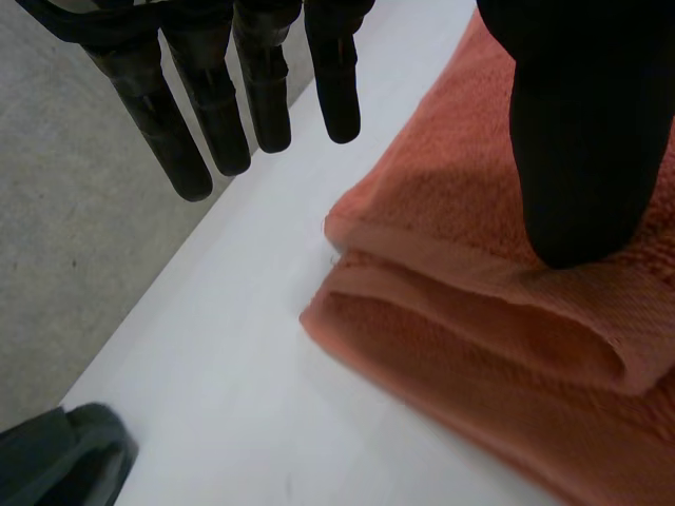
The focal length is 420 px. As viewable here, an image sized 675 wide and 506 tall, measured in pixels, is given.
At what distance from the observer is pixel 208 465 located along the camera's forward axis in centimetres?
22.3

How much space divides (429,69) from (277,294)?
0.219m

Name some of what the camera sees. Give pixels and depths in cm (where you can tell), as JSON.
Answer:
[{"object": "orange towel", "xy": [475, 317]}, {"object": "white table", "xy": [233, 349], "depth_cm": 28.3}]

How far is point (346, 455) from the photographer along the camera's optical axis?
6.41 inches

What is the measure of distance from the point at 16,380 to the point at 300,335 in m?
0.541

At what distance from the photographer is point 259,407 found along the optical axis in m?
0.221

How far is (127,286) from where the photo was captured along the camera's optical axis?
606mm

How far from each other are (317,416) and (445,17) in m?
0.376

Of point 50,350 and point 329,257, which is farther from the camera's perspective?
point 50,350

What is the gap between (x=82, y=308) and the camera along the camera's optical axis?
58.3cm

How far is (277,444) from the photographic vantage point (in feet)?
0.634

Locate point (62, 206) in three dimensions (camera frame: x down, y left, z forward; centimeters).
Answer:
(-6.8, 37.1, 55.3)

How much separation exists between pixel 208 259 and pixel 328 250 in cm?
23.5

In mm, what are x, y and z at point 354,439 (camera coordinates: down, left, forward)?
(73, -7, 165)

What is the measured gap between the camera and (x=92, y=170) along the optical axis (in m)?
0.563

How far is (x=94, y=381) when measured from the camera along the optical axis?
512 mm

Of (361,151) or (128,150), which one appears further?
(128,150)

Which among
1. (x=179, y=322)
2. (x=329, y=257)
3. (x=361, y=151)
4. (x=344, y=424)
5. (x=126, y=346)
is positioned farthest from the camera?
(x=126, y=346)
